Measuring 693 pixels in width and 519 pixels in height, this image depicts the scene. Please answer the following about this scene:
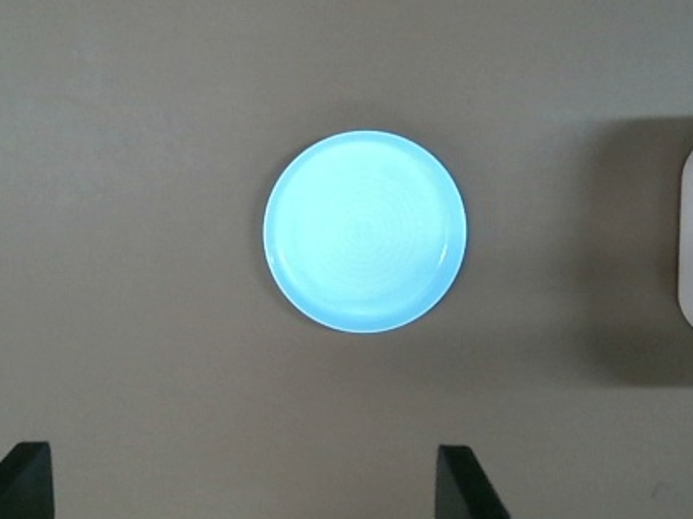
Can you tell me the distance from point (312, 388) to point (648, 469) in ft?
1.115

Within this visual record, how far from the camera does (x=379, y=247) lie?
0.617 m

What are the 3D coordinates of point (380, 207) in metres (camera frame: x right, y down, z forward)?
(0.031, -0.049, 0.614)

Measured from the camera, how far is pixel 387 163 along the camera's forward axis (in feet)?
1.998

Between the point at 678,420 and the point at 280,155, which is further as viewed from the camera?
the point at 678,420

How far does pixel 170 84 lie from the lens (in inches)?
23.08

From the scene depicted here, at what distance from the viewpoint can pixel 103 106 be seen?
0.582 metres

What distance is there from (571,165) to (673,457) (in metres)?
0.305

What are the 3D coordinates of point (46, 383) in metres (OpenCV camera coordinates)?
(-0.287, 0.119, 0.602)

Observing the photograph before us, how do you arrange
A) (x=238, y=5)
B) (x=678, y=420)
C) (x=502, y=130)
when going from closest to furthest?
(x=238, y=5)
(x=502, y=130)
(x=678, y=420)

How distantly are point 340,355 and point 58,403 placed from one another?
0.275m

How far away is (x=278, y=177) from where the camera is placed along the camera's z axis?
0.606 m

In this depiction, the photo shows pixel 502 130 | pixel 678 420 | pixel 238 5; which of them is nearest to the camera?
pixel 238 5

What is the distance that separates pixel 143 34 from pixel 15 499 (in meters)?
0.534

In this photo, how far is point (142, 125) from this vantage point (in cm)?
58.7

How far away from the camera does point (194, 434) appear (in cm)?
62.2

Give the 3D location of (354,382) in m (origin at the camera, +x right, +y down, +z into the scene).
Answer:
(0.006, 0.117, 0.633)

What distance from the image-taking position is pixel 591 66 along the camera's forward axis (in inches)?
24.62

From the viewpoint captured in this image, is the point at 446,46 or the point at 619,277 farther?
the point at 619,277

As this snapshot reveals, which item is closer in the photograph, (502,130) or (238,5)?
(238,5)

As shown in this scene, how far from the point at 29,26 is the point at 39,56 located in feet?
0.096

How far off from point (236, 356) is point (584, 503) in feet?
1.216

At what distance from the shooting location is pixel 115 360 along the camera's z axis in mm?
606
